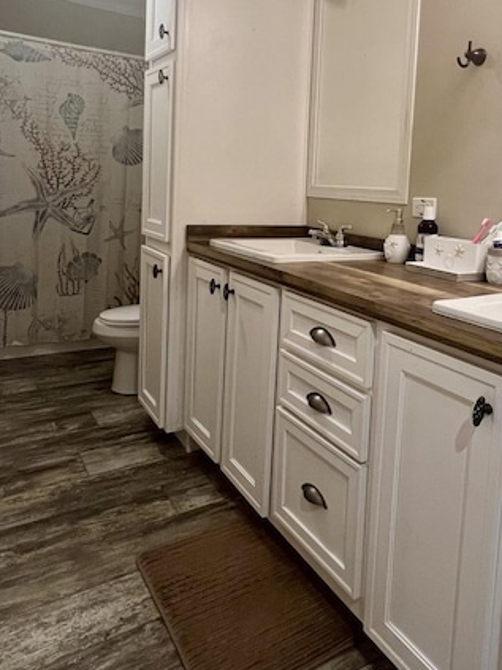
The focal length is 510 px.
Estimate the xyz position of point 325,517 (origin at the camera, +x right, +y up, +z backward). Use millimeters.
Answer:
(218, -467, -1483)

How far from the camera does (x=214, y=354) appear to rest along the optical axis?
205 cm

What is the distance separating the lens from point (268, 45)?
210 centimetres

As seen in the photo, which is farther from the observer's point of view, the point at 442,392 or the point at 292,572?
the point at 292,572

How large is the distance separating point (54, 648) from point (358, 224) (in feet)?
5.15

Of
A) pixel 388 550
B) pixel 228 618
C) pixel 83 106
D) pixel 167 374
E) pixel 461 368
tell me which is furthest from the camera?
pixel 83 106

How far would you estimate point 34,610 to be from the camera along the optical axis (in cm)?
166

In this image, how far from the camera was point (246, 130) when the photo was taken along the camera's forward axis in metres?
2.17

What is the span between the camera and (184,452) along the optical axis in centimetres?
242

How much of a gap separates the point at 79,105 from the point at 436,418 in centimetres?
309

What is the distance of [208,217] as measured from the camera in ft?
7.28

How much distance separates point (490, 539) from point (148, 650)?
37.2 inches

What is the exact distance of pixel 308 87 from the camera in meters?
2.21

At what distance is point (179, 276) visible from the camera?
88.7 inches

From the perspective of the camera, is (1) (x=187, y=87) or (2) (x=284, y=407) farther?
(1) (x=187, y=87)

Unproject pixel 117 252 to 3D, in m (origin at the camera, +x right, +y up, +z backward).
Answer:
(-0.84, 0.59, -3.61)

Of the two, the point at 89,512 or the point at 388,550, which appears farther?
the point at 89,512

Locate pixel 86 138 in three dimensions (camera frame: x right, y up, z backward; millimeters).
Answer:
(-1012, 1271, -3331)

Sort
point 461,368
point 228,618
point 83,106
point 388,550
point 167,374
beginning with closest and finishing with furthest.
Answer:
1. point 461,368
2. point 388,550
3. point 228,618
4. point 167,374
5. point 83,106

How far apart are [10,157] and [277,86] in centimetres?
181

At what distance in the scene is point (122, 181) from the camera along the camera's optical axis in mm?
3499

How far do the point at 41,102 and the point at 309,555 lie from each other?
2.93 m

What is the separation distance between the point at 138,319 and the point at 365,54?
67.8 inches
